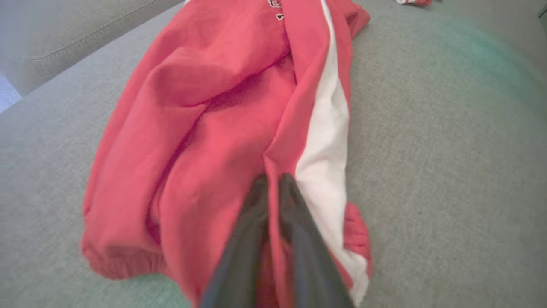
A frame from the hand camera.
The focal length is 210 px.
Do you think pixel (x=112, y=242) or pixel (x=195, y=65) is closer to the camera?

pixel (x=112, y=242)

The garment at (x=205, y=128) — depth?

about 10.9 cm

Is pixel (x=486, y=195) nearer than 10 cm to the camera or not?

no

